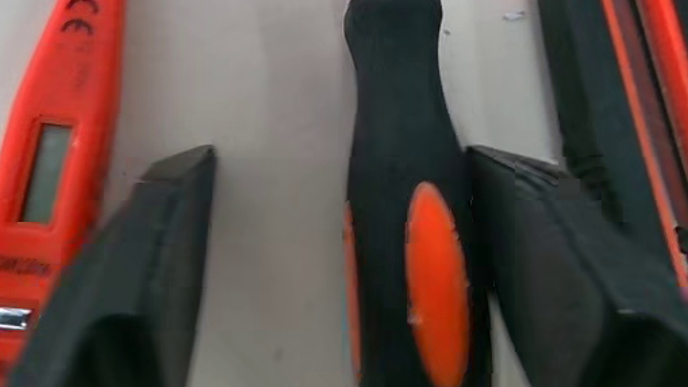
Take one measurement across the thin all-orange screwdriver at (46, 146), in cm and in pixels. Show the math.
Physical size ≈ 1.7 cm
Edge pixels: (4, 135), (107, 163)
Apparent size = √((107 − 4)² + (163 − 135)²) = 107 px
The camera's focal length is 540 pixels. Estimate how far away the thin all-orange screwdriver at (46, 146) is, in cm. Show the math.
Depth = focal length × physical size / apparent size = 540 × 1.7 / 107 = 8.6 cm
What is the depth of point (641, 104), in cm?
10.4
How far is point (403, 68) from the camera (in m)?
0.095
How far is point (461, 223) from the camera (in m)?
0.086
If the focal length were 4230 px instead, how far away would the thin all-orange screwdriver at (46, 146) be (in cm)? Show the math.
Depth = focal length × physical size / apparent size = 4230 × 1.7 / 107 = 67.2 cm
